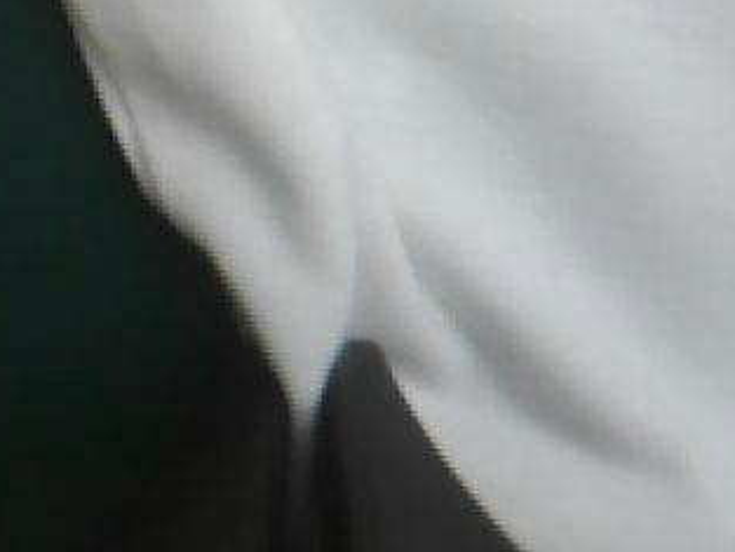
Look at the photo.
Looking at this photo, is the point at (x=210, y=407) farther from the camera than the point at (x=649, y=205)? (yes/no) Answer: No.
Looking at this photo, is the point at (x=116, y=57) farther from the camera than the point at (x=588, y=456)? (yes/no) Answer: No.
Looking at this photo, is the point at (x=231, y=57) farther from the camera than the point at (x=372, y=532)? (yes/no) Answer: Yes.
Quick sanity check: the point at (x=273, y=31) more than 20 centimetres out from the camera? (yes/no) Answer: No.
